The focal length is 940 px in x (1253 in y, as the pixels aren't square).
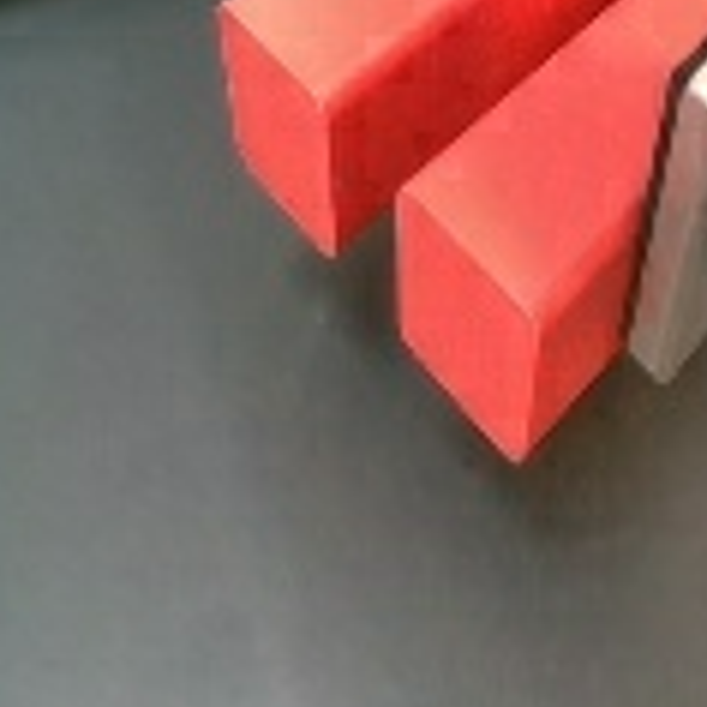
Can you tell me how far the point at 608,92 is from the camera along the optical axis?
133 mm

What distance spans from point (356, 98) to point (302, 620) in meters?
0.059

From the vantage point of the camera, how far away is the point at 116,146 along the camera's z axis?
7.64 inches

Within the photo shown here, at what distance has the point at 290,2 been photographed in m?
0.145

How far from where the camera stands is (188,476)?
0.513ft

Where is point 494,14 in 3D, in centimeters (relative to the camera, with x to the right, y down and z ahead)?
(2.3, -4.2, 15.3)

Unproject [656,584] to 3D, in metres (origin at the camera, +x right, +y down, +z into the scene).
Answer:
(0.046, 0.027, 0.141)

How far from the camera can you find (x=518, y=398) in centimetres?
12.4

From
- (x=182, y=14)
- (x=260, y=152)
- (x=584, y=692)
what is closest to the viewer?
(x=584, y=692)

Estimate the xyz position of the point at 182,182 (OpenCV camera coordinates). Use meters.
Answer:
(-0.033, -0.025, 0.188)

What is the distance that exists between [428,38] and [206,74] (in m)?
0.072

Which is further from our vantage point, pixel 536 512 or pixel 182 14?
pixel 182 14

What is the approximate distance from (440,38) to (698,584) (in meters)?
0.075

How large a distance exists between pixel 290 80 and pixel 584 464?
65 millimetres

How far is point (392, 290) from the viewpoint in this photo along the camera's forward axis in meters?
0.171

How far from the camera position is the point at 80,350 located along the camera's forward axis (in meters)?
0.171

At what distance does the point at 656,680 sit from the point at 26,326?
11.7 centimetres

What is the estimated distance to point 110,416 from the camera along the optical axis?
0.163 meters

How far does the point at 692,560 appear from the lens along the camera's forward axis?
5.58 inches

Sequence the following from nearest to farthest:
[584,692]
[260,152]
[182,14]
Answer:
[584,692], [260,152], [182,14]

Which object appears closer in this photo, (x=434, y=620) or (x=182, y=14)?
(x=434, y=620)

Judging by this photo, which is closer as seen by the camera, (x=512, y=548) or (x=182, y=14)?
(x=512, y=548)

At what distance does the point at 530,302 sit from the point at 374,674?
4.9cm
